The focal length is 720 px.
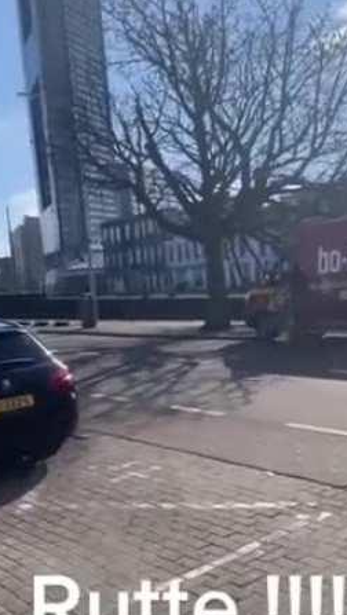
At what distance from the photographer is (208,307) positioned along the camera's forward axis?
26.5 metres

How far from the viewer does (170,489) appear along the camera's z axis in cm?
629

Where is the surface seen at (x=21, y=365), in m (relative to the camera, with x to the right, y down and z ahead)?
(-1.52, 0.59, 7.33)

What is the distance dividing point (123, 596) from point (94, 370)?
12.0 m

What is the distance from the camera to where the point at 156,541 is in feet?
16.2

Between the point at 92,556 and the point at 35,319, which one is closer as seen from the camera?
the point at 92,556

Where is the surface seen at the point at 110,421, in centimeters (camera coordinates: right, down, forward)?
(-87, 159, 1000)

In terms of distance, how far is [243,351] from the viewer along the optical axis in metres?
17.8

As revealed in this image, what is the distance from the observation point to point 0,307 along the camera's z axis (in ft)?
154

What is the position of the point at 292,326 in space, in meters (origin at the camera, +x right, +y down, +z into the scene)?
(3.10, 0.50, 18.75)

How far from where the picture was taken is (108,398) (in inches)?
477

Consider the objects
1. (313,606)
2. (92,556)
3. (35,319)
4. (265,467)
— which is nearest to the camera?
(313,606)

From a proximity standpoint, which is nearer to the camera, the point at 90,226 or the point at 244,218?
the point at 244,218

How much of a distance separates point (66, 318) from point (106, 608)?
124 ft

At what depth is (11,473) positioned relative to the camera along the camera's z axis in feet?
24.3

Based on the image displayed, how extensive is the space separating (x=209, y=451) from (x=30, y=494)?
6.54ft

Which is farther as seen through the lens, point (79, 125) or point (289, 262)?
point (79, 125)

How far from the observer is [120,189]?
2848cm

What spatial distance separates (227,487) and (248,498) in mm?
402

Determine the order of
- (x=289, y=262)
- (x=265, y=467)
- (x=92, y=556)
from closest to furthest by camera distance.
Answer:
1. (x=92, y=556)
2. (x=265, y=467)
3. (x=289, y=262)

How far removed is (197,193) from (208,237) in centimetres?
173

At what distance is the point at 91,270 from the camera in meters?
33.5

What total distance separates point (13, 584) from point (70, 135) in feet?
81.0
